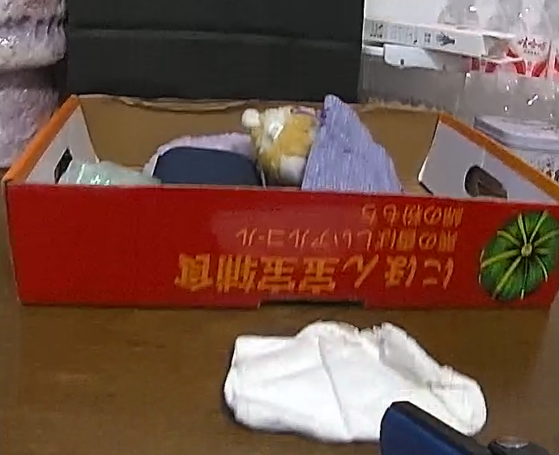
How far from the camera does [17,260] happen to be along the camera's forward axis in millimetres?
290

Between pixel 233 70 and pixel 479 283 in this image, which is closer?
pixel 479 283

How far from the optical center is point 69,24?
47.2 cm

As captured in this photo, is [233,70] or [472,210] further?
[233,70]

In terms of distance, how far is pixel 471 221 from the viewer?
1.048ft

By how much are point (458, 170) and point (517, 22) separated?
0.249 meters

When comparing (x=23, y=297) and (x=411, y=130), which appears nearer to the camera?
(x=23, y=297)

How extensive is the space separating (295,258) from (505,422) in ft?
0.440

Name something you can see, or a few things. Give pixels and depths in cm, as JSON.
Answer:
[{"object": "red cardboard box", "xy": [288, 243], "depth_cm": 30.8}, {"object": "purple cloth", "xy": [350, 156], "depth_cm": 39.9}, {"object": "white sock", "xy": [350, 380], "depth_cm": 25.8}, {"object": "small plush toy", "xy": [279, 135], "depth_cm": 39.2}]

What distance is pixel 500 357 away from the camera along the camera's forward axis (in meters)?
0.304

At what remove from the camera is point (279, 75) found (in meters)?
0.512

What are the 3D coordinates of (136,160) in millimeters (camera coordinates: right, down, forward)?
(-121, -58, 505)

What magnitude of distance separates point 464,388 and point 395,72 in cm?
35.3

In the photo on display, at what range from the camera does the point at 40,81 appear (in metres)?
0.501

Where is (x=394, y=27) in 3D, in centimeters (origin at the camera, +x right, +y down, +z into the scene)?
(10.8, -18.1, 52.4)

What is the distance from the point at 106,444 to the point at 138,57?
35.9 cm

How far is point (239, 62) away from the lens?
505mm

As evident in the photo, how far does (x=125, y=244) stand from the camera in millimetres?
295
